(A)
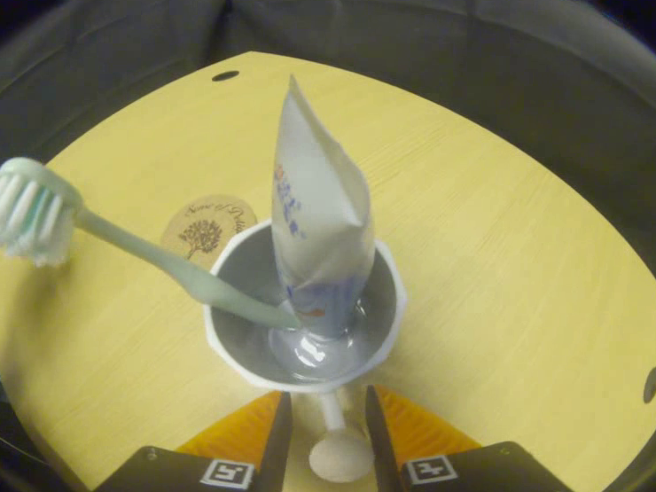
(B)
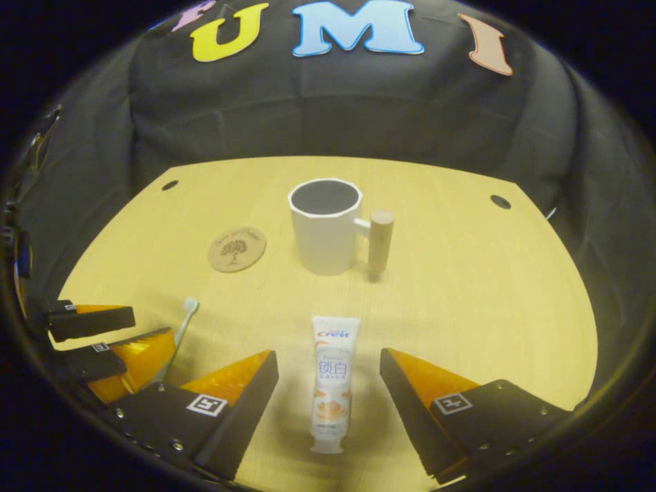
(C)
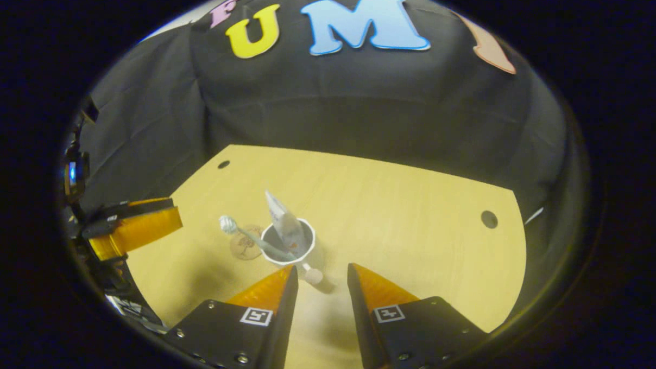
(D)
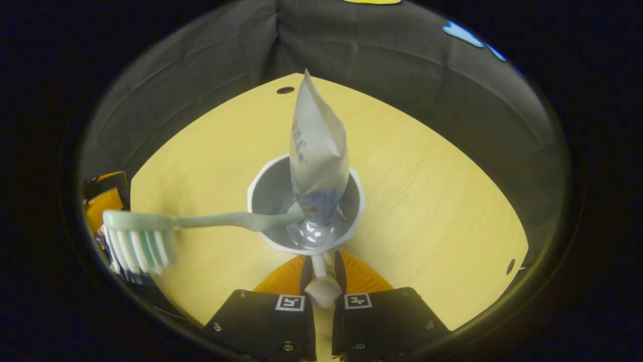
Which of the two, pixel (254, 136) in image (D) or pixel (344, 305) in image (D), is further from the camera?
pixel (254, 136) in image (D)
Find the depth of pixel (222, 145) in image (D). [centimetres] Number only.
28.8
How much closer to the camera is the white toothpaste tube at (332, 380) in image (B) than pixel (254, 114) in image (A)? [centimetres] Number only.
21.0
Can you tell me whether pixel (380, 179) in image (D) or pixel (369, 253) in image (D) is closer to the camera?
pixel (369, 253) in image (D)
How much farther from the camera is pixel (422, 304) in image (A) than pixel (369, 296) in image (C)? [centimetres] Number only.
11.2
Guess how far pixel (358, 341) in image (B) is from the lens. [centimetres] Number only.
20.3
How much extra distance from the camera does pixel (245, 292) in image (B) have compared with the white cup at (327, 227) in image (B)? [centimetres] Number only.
4.0
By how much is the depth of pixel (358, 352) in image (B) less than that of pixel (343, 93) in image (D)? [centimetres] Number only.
16.1
